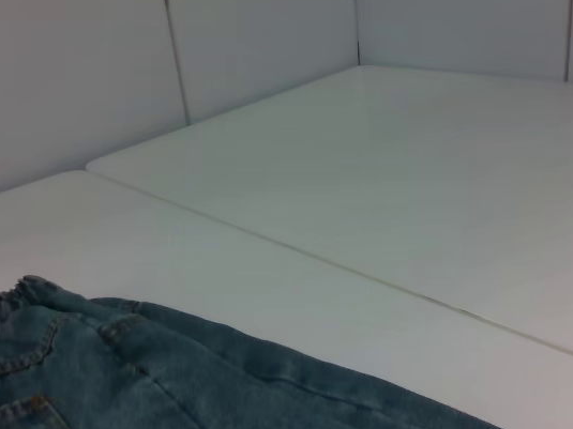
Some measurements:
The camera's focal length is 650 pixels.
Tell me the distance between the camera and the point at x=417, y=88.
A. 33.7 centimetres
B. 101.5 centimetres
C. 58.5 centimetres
B.
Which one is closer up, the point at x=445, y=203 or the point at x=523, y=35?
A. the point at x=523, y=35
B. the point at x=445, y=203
B.
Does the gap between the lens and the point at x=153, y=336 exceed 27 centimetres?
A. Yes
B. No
A.
